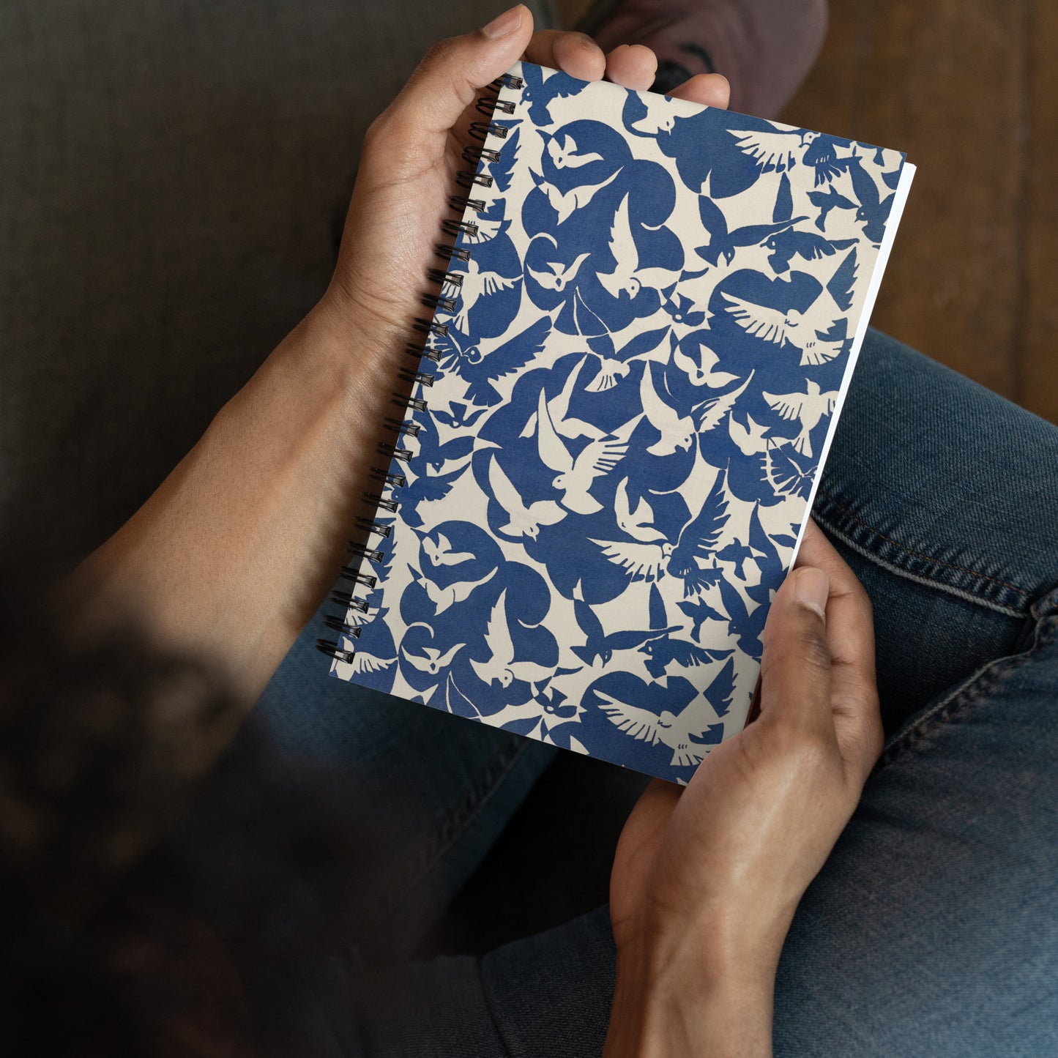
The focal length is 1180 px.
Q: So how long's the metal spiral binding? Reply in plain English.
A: Somewhere around 7.7 inches.
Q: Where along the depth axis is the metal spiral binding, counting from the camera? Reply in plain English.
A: Roughly 14.9 inches from the viewpoint.
